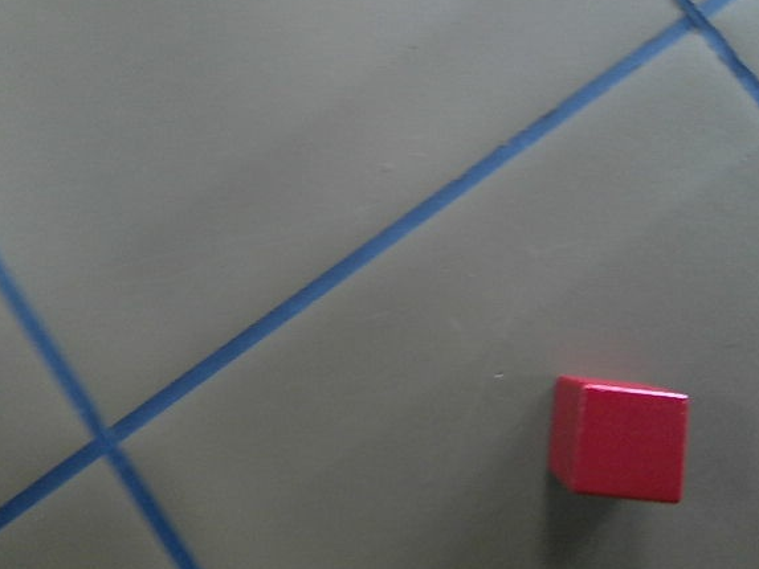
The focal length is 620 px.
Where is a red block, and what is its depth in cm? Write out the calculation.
Position in the image: (619, 432)
Opposite edges: (551, 432), (685, 446)
Size in pixels = √((685 - 551)² + (446 - 432)²) = 135 px
Actual size ≈ 6.4 cm
Distance from the camera = focal length · actual size / size in pixels = 620 · 6.4 / 135 = 29.4 cm
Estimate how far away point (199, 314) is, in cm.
33.6
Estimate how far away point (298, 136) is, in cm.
34.7
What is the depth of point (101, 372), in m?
0.333
